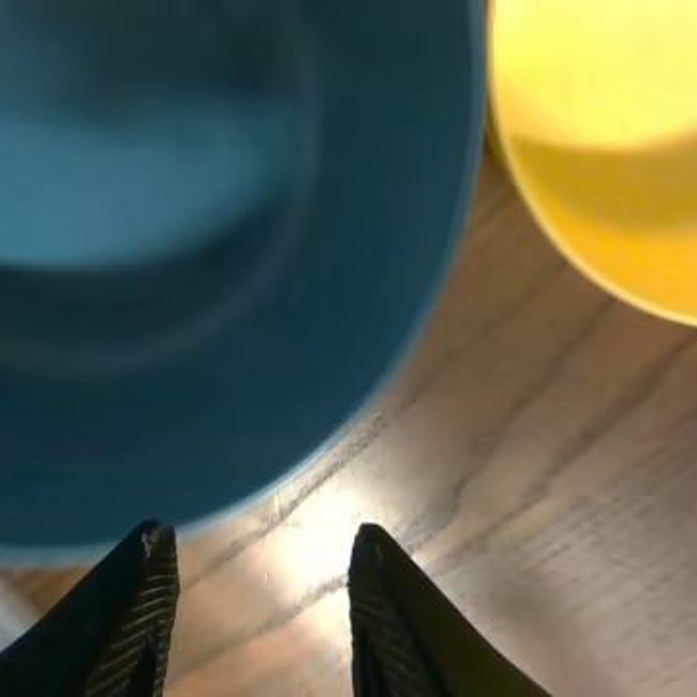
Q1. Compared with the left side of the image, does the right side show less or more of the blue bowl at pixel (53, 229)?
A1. Less.

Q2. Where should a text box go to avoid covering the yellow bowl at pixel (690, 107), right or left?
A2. Left.

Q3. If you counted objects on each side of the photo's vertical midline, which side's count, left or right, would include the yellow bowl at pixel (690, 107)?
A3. Right.

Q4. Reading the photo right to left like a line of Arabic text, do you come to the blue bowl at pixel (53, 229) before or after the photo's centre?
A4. After.

